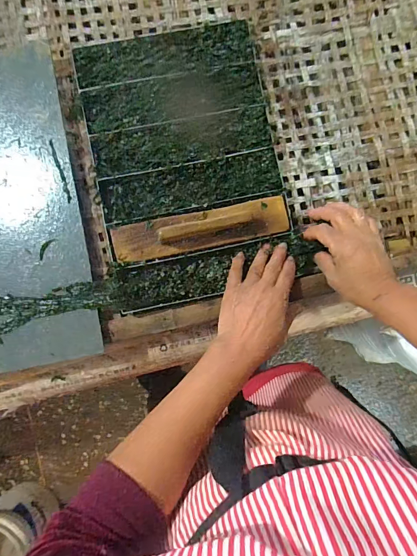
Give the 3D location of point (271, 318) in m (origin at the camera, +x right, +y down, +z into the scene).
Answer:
(0.074, 0.048, 0.402)

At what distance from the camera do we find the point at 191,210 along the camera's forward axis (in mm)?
452

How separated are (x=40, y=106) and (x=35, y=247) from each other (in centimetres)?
18.5

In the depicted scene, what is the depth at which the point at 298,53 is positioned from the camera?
0.491m

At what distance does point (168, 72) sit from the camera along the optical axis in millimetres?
466

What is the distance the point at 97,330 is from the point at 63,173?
0.691 feet

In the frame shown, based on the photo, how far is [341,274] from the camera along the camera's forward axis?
0.416 m

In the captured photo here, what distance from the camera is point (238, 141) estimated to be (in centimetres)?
46.3

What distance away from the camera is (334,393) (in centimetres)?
54.1

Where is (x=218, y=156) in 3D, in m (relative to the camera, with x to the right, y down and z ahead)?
(0.013, -0.164, 0.458)

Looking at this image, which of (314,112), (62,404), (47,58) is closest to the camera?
(47,58)

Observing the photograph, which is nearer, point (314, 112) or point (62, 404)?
point (314, 112)

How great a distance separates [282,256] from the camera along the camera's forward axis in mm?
460

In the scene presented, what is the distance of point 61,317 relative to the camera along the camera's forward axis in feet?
1.456

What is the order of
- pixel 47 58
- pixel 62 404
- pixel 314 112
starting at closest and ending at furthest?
pixel 47 58 → pixel 314 112 → pixel 62 404

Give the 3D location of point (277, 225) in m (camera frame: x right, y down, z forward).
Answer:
(0.093, -0.070, 0.457)

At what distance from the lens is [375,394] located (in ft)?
4.306

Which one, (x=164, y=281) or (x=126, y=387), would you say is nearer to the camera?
(x=164, y=281)

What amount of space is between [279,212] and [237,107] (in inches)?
6.20

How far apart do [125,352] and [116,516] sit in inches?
9.80

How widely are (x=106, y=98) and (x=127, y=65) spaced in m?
0.055

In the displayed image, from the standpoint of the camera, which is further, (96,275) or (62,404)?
(62,404)

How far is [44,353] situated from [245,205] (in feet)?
1.095
